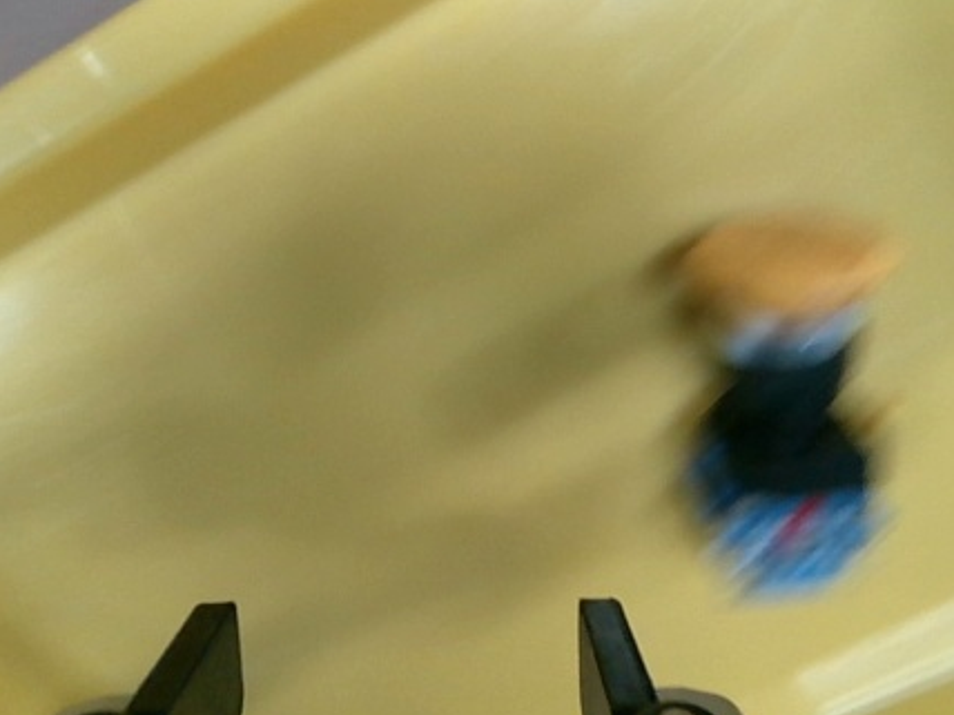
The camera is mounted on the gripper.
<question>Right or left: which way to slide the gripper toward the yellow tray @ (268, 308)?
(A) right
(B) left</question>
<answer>B</answer>
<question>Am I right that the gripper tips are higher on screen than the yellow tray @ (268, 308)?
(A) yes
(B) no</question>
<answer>B</answer>
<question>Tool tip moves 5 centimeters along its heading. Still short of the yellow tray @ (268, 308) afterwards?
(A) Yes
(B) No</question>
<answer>B</answer>
